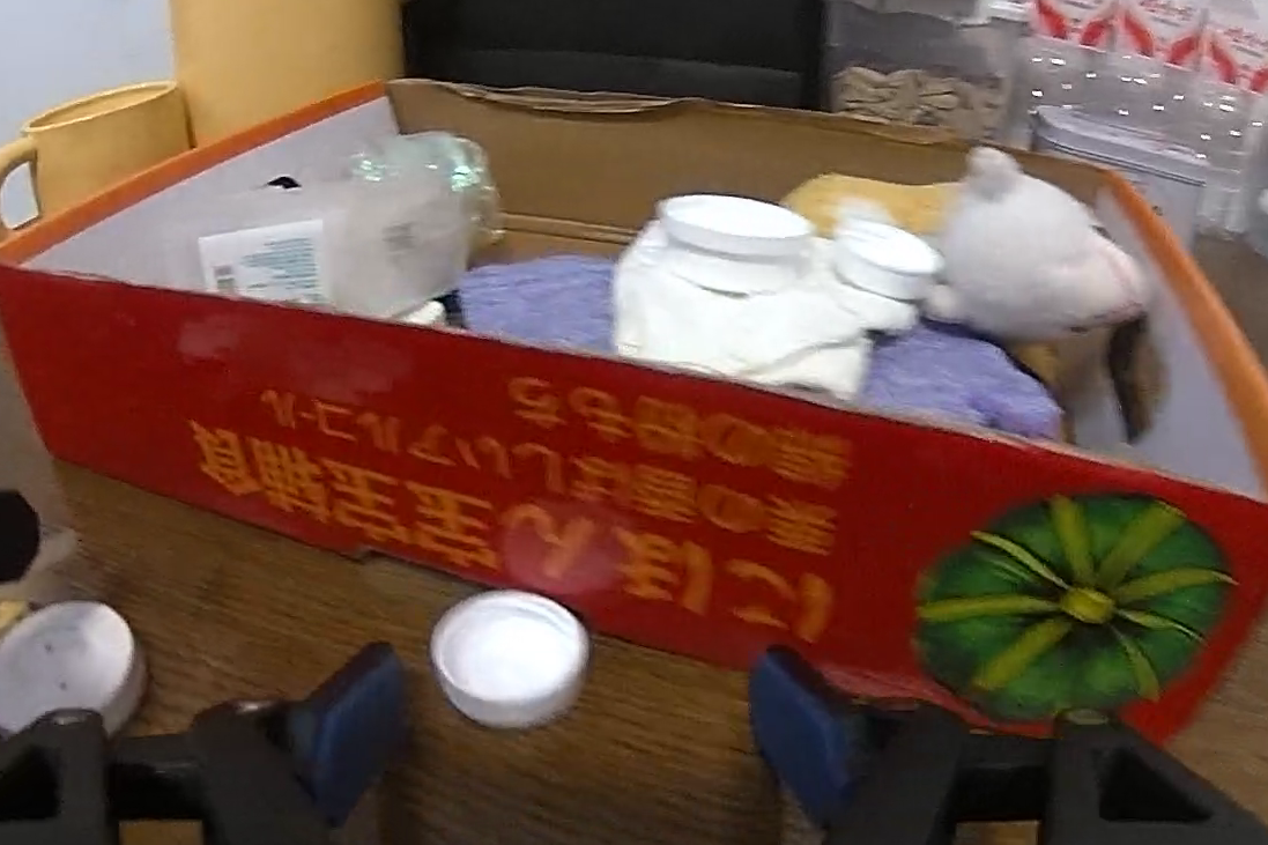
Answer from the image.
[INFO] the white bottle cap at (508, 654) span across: 1.2 inches
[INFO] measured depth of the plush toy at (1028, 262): 7.9 inches
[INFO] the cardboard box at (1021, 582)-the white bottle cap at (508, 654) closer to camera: the cardboard box
